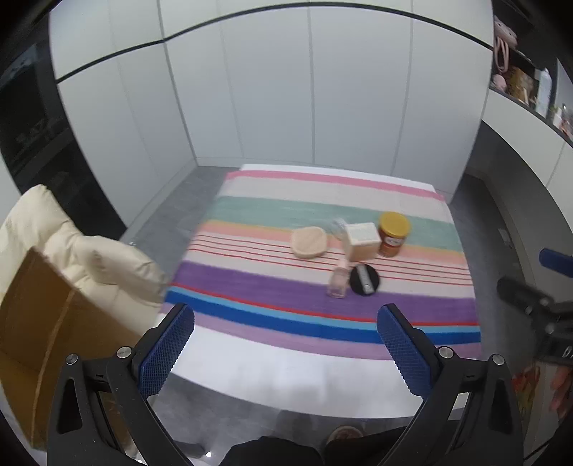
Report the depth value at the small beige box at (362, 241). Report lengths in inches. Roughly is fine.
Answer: That's 13 in.
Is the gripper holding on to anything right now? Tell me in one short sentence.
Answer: No, the gripper isn't holding anything.
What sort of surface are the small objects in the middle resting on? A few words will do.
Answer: A table with a striped covering
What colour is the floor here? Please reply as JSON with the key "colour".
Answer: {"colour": "grey"}
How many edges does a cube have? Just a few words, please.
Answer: Twelve edges
